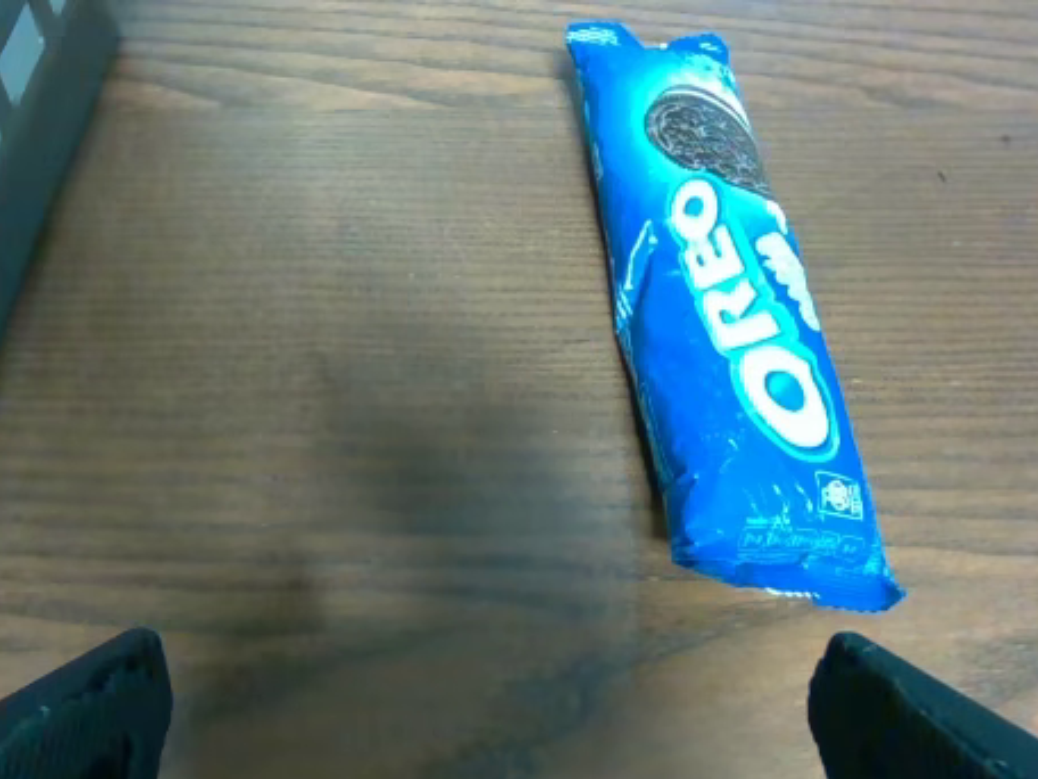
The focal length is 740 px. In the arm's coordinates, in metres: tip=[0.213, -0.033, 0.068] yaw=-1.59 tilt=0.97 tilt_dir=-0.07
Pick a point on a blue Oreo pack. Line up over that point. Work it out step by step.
Blue Oreo pack: at (736, 383)
Going straight down, the gripper lands at: (451, 739)
Offset right in the image ≈ 0.066 m
Offset up in the image ≈ 0.079 m
Image right, in the arm's axes = (cos(yaw), sin(yaw)) = (cos(-1.59), sin(-1.59)) = (-0.019, -1.000)
Image up, in the arm's axes = (-sin(yaw), cos(yaw)) = (1.000, -0.019)
Move = offset right × image right + offset up × image up = 0.066 × (-0.019, -1.000) + 0.079 × (1.000, -0.019) = (0.078, -0.068) m
Goal = tip + move = (0.213, -0.033) + (0.078, -0.068) = (0.291, -0.101) m
Distance to move = √(0.078² + (-0.068)²) = 0.103 m
Already lined up (within 0.02 m)? 0.103 ≥ 0.02, so no
